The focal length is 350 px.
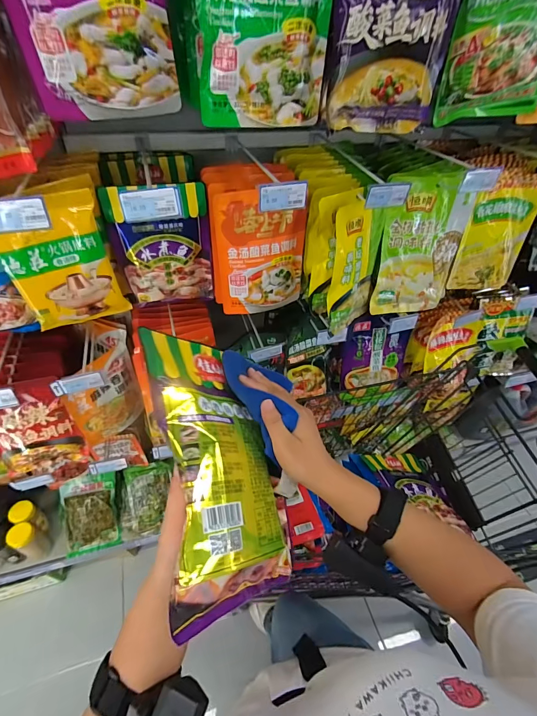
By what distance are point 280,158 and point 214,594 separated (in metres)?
0.851

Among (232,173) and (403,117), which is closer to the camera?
(403,117)

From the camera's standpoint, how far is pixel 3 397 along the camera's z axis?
688 mm

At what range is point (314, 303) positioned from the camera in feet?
2.689

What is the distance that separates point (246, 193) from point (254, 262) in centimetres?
13.2

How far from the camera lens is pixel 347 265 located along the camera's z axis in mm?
693

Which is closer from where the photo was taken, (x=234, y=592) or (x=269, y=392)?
(x=234, y=592)

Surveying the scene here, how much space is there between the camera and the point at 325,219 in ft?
2.223

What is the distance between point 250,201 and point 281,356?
462 millimetres

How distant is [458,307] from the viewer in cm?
102.4

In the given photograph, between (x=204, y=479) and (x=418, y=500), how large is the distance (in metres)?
0.644

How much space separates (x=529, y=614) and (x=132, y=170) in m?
0.890

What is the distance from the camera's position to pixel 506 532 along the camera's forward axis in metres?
0.723

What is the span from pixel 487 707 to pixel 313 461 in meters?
0.208

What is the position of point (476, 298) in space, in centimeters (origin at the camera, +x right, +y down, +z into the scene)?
(63.6, -18.0, 105.4)

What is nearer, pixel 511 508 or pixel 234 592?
pixel 234 592

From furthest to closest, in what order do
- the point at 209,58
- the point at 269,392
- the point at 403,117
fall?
1. the point at 403,117
2. the point at 209,58
3. the point at 269,392

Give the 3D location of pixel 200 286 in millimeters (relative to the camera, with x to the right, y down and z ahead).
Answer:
(-154, -163, 786)

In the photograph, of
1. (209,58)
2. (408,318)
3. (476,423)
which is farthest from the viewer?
(476,423)

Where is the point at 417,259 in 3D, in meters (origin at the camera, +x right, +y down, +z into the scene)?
(0.345, -0.229, 0.802)

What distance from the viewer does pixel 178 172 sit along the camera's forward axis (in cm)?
74.6

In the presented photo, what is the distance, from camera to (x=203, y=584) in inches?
10.39

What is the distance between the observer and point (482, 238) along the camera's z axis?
2.695ft
